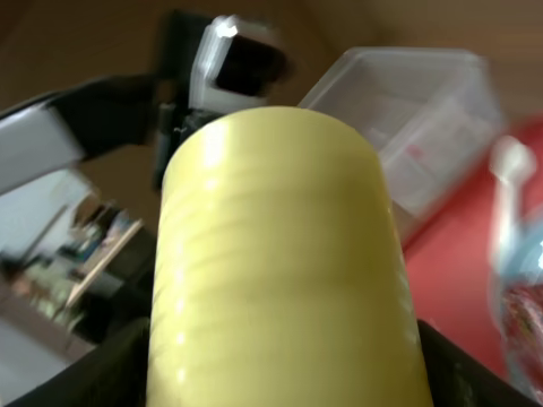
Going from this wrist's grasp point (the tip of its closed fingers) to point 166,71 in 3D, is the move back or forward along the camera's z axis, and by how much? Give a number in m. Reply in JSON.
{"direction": "forward", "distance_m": 0.214}

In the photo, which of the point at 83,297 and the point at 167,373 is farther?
the point at 83,297

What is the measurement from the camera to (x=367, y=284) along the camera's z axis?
0.075 m

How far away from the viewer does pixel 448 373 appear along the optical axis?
6.9 centimetres

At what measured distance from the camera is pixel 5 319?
0.375 meters

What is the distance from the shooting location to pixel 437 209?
1.420 ft

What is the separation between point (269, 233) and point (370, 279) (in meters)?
0.023

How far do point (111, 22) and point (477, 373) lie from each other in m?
0.856

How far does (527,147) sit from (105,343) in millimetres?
452

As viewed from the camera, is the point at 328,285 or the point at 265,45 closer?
the point at 328,285

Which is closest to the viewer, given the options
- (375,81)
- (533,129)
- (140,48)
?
(533,129)

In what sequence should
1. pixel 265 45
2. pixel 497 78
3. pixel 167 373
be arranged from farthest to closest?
pixel 497 78 > pixel 265 45 > pixel 167 373

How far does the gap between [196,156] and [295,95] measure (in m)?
0.881

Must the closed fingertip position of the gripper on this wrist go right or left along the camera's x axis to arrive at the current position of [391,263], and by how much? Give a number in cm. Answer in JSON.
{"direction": "right", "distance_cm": 2.6}

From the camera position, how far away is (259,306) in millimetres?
69

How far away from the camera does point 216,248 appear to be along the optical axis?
0.076m

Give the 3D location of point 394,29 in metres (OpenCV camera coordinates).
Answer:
(0.283, -0.400, 0.833)

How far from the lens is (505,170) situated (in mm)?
390

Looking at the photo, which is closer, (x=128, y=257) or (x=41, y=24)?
(x=41, y=24)

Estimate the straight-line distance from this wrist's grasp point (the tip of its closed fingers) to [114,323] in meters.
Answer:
3.270

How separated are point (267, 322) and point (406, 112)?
613 millimetres

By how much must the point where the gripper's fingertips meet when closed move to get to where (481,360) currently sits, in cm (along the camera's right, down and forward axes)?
(17.7, 9.9, 21.2)

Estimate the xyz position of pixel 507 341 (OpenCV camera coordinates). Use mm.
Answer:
(180, 106, 273)

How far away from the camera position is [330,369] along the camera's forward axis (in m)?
0.065

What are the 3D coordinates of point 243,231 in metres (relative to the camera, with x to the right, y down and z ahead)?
(-0.006, 0.006, 0.076)

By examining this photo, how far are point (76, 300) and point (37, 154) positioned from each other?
9.460 feet

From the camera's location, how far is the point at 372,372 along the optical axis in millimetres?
67
